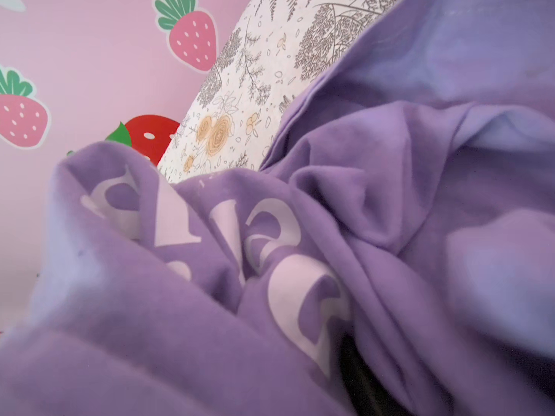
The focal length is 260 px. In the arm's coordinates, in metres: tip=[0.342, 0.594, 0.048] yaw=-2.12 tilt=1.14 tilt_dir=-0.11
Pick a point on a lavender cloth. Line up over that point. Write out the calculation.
Lavender cloth: at (518, 122)
Going straight down, the gripper lands at: (276, 354)
Gap right in the picture ≈ 0.088 m
Gap up in the picture ≈ 0.052 m
Picture right, in the arm's axes = (cos(yaw), sin(yaw)) = (cos(-2.12), sin(-2.12)) = (-0.522, -0.853)
Picture up, in the arm's axes = (-sin(yaw), cos(yaw)) = (0.853, -0.522)
Move = gap right × picture right + gap up × picture up = 0.088 × (-0.522, -0.853) + 0.052 × (0.853, -0.522) = (-0.002, -0.102) m
Target = tip + move = (0.342, 0.594) + (-0.002, -0.102) = (0.340, 0.492) m
Distance to move = √((-0.002)² + (-0.102)²) = 0.102 m
Lined up before moving (within 0.02 m)? 0.102 ≥ 0.02, so no
